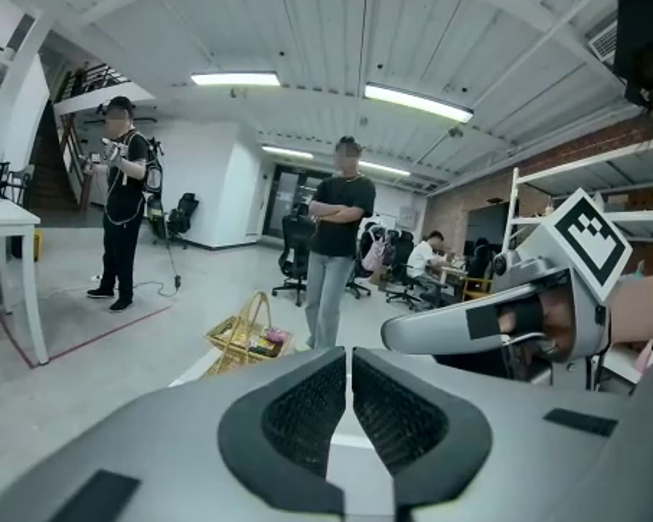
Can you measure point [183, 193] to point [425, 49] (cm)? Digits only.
483.1
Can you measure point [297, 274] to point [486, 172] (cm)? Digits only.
344.4
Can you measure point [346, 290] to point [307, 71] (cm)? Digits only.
318.9
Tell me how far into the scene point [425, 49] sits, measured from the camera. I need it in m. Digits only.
1.383
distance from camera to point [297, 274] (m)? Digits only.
2.502
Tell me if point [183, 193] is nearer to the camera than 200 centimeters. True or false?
False
